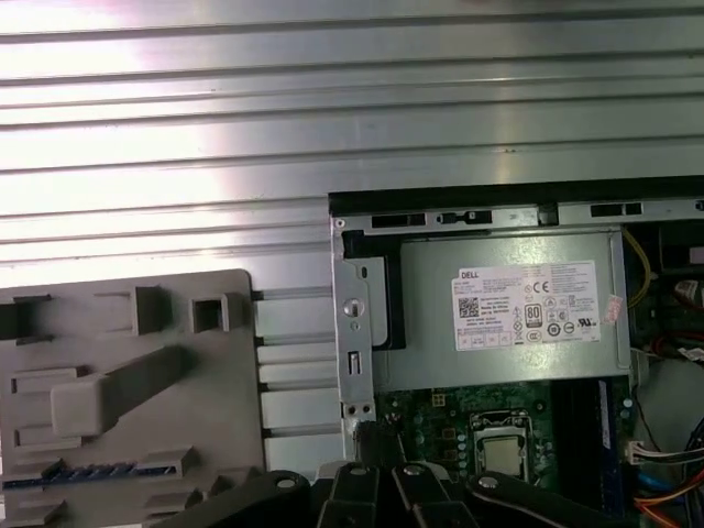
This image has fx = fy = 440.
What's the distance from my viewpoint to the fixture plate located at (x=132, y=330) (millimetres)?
It's 332 millimetres away.
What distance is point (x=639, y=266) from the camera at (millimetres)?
That's 322 millimetres.
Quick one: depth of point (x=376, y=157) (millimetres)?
Roughly 384 millimetres.
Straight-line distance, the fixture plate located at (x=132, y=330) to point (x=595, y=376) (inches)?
The distance is about 12 inches.
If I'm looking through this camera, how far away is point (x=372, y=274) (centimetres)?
Roughly 21 centimetres.
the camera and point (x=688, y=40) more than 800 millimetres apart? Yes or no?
no
